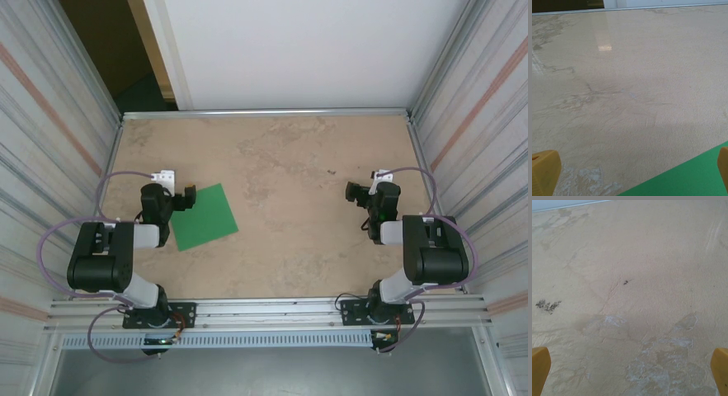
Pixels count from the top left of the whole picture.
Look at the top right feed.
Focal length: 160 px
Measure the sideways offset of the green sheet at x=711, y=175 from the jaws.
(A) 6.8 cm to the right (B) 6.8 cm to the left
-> (A) 6.8 cm to the right
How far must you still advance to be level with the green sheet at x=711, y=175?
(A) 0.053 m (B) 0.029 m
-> (B) 0.029 m
